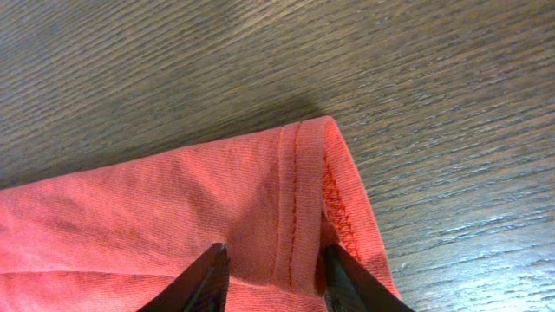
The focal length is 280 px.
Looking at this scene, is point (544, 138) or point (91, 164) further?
point (91, 164)

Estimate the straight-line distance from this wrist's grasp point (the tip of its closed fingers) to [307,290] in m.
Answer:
0.015

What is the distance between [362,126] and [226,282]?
7.3 cm

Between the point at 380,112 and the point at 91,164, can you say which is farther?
the point at 91,164

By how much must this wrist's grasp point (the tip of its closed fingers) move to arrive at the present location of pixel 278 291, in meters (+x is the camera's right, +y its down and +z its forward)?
(0.002, 0.015, 0.006)

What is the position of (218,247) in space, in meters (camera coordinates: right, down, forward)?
(-0.018, 0.029, 0.088)

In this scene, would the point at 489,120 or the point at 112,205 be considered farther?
the point at 112,205

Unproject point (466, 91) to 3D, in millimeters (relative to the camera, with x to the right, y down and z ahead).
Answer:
(64, -21, 93)

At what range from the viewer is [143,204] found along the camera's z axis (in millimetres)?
110

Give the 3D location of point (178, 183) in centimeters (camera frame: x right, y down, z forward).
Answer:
(-3.7, 1.1, 10.6)

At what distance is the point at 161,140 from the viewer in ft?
0.379

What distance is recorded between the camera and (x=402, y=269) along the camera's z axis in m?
0.098

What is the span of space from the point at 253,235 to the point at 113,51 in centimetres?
9.9

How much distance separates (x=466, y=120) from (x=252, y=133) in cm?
7.2

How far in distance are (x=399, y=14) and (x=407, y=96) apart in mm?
29

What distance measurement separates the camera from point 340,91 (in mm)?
102

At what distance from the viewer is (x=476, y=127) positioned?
0.092 meters

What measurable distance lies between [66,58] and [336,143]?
127 mm

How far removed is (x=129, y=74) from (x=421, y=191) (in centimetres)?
12.5

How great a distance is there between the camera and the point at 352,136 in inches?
3.98

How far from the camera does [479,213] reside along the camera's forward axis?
0.092 m

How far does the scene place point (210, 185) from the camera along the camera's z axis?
103mm

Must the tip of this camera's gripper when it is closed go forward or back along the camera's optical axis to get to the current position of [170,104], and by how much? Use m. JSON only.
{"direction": "forward", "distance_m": 0.021}

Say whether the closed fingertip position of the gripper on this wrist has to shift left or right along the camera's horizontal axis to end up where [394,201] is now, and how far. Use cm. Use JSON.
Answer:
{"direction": "right", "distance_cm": 4.2}

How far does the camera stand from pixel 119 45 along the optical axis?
12.1 centimetres
